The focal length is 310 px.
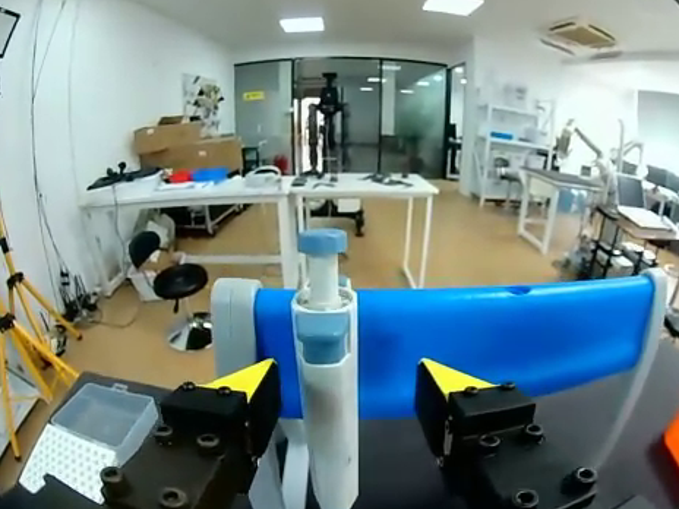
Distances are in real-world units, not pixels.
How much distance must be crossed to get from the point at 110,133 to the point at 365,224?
107.12 inches

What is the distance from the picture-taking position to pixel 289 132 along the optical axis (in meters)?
5.324

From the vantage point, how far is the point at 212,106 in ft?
13.417

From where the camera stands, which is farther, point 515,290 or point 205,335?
point 205,335

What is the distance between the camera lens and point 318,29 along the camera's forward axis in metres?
3.765

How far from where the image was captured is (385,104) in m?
5.081

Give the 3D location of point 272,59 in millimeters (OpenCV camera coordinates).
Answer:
(-1225, -3522, 4736)

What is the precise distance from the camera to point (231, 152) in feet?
10.249

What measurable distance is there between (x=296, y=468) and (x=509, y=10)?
13.434 ft

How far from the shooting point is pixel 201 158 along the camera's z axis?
2.623m

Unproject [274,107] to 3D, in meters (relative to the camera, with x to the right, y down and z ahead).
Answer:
(-1.201, -2.677, 5.147)

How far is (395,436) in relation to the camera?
0.331m

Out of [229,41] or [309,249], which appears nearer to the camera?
[309,249]

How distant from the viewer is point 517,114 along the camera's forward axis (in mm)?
3732

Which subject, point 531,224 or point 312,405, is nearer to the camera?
point 312,405

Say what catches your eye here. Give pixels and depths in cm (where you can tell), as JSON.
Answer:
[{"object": "pipette", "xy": [331, 443], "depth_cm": 11.1}, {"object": "white tip box", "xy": [89, 430]}]

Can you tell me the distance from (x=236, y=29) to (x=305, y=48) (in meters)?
1.478

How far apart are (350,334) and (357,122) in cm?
567.7
